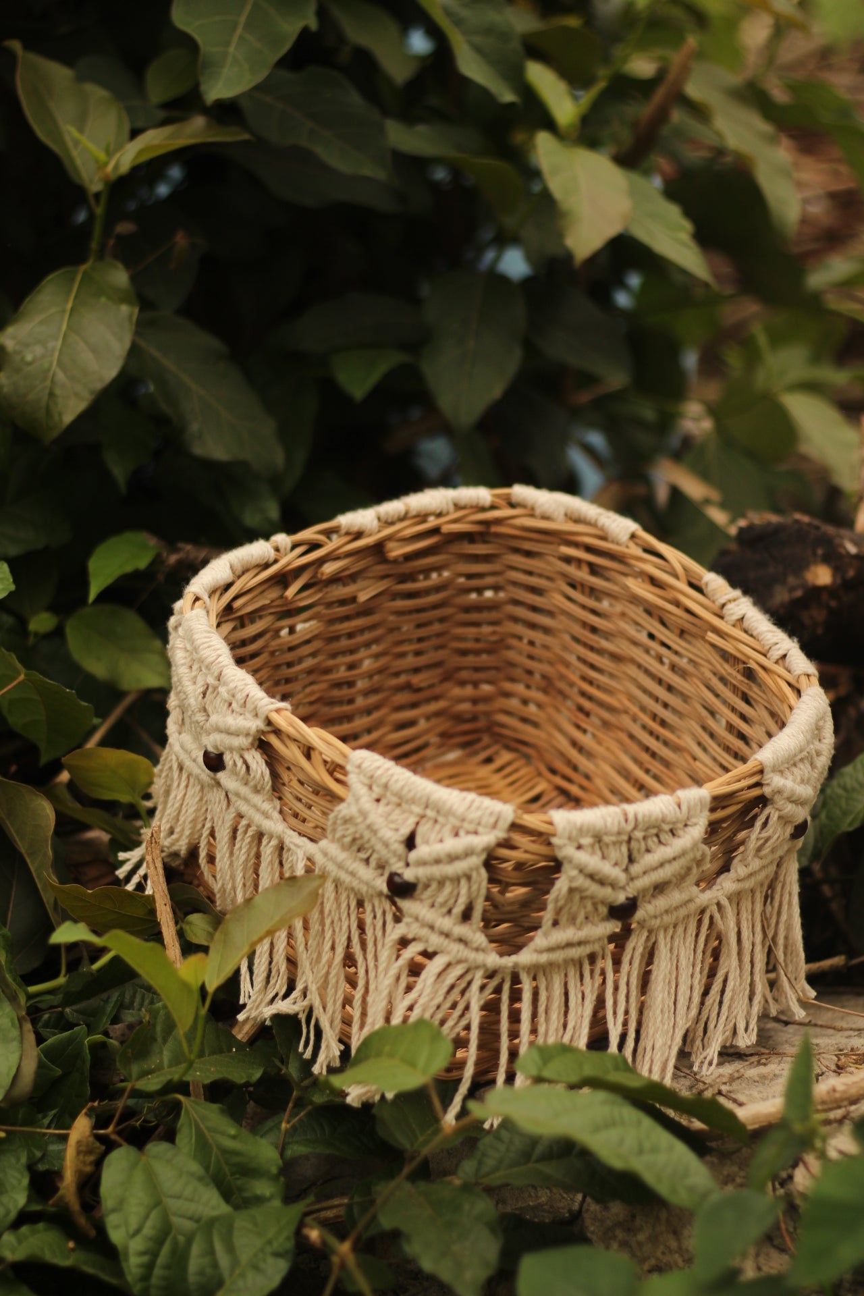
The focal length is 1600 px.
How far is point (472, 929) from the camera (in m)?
0.652
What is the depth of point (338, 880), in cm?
66.9
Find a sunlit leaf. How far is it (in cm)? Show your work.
Position in the image: (607, 1137)
Edge pixels: (494, 1090), (717, 1186)
Size in pixels = √((717 − 494)² + (1186 − 1090)²) = 243 px
Actual size ≈ 9.0 cm
Distance = focal length × actual size / size in pixels = 1600 × 9.0 / 243 = 59.3 cm
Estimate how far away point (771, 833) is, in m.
0.691
